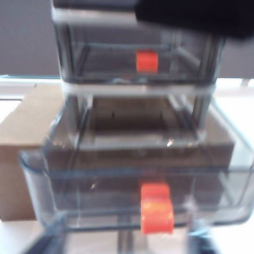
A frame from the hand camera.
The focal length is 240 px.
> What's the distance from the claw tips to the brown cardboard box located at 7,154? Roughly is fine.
16 cm
